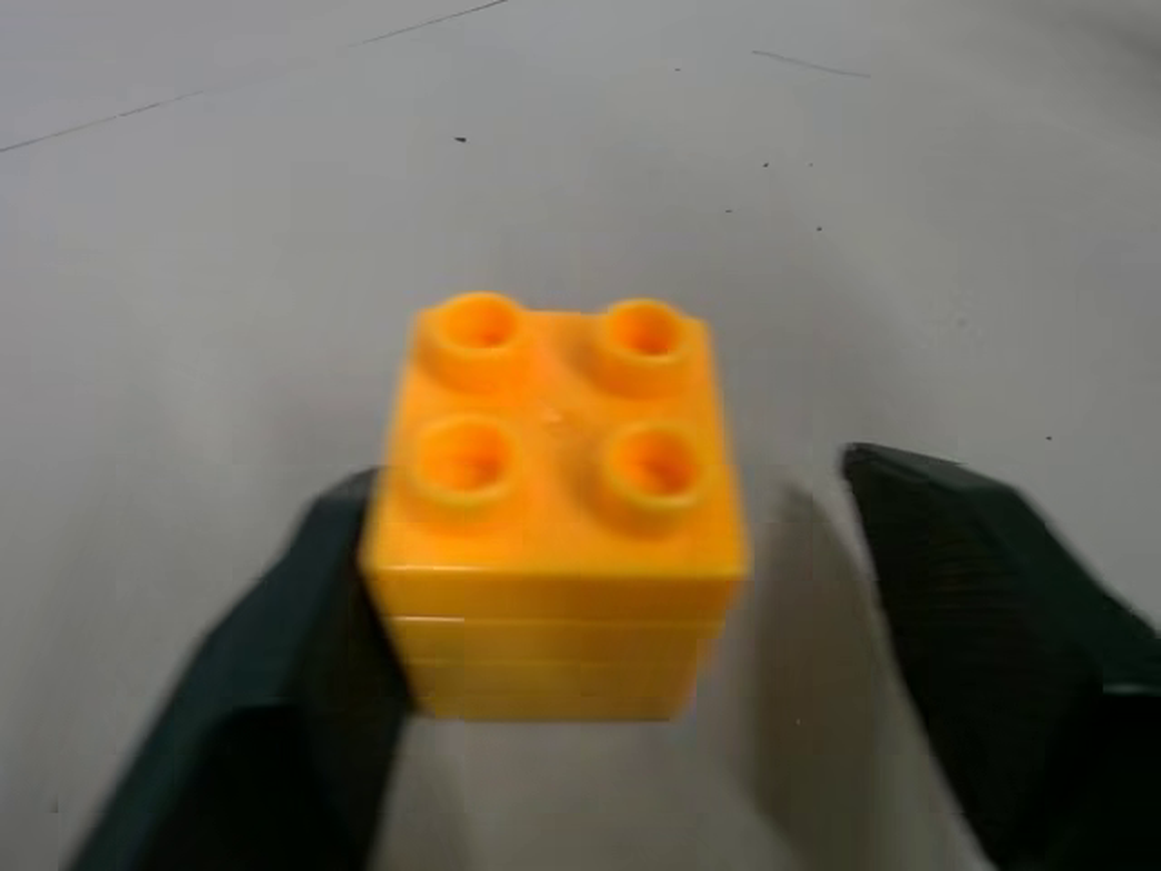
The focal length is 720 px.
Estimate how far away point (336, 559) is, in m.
0.070
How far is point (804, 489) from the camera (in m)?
0.106
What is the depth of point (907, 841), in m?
0.078
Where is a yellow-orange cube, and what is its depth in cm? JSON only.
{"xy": [554, 554], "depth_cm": 6.3}
